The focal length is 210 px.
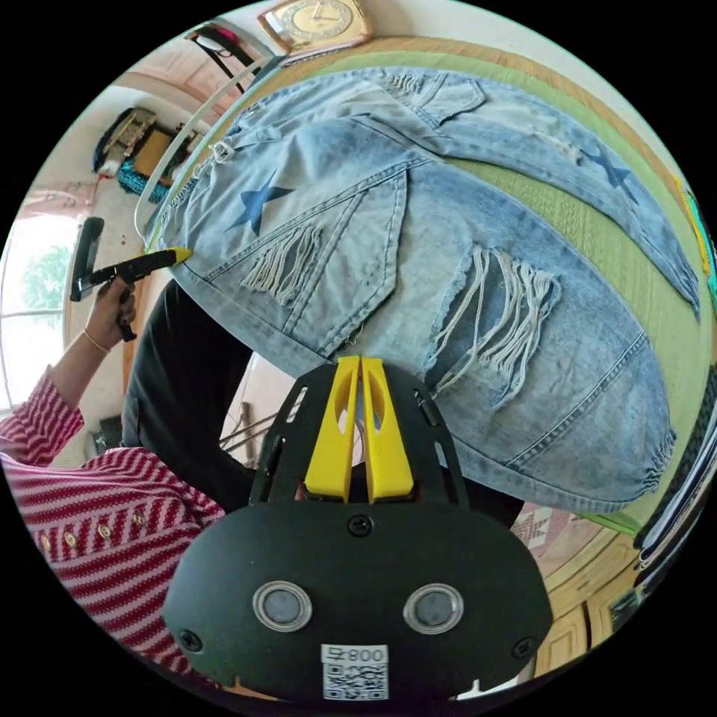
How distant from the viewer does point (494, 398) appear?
6.77 inches

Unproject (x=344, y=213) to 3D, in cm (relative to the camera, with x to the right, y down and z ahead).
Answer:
(-2.1, -16.9, 20.1)

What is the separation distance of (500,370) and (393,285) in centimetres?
12.9

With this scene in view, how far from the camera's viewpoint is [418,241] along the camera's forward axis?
185 millimetres

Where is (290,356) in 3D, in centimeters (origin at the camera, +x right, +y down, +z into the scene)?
(-7.7, -0.9, 21.7)

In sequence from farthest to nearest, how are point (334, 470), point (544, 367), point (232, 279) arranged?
point (232, 279) > point (544, 367) > point (334, 470)

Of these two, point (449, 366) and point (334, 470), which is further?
point (449, 366)

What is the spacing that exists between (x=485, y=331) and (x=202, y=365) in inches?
17.16

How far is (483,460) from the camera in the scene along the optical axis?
17.1 cm

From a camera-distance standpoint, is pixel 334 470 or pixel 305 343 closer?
pixel 334 470

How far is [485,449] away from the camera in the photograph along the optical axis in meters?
0.173

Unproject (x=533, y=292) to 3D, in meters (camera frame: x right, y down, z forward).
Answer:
(0.164, -0.070, 0.157)

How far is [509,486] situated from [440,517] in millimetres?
186

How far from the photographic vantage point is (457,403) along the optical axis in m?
0.183

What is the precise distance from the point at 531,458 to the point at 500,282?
6.89 inches

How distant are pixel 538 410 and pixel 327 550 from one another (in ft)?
0.714

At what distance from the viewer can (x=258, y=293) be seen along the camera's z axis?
0.229 metres

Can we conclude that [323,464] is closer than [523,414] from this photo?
Yes

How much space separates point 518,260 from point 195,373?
49.4 centimetres

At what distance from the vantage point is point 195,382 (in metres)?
0.305

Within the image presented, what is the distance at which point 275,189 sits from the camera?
213 millimetres

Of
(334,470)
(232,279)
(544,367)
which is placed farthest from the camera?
(232,279)

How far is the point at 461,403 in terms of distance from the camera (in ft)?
0.597
